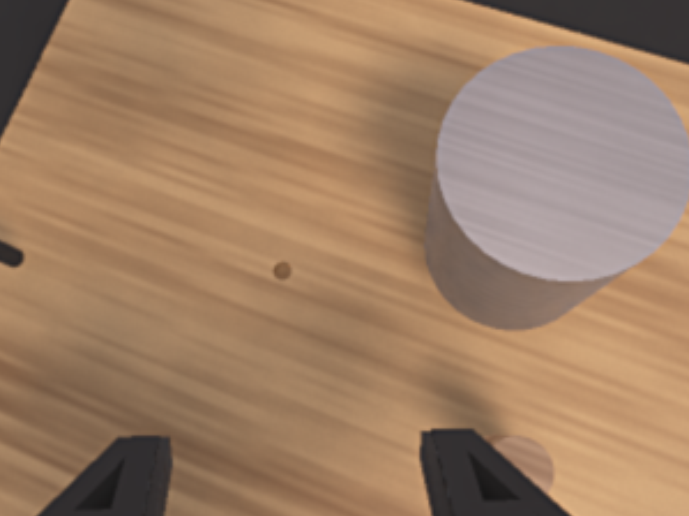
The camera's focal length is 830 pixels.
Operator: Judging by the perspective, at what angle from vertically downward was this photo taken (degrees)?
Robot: 12
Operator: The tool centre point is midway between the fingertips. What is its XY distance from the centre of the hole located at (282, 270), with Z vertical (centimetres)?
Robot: 4
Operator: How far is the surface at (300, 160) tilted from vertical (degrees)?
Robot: 90
